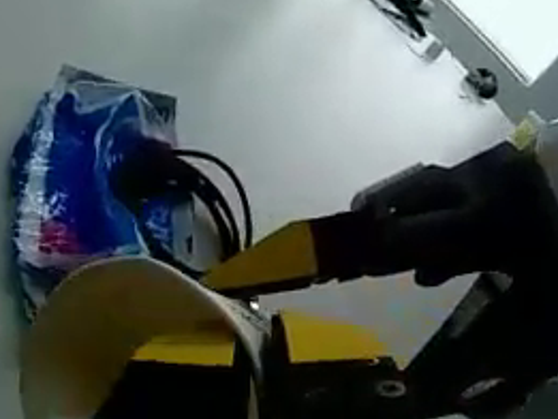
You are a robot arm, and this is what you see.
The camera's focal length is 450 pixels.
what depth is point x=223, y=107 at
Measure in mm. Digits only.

457

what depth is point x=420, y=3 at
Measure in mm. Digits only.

1661

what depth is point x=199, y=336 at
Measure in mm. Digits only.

102

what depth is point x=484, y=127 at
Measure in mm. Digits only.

1252

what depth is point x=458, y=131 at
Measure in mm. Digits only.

1010

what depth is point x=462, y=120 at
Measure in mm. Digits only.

1119

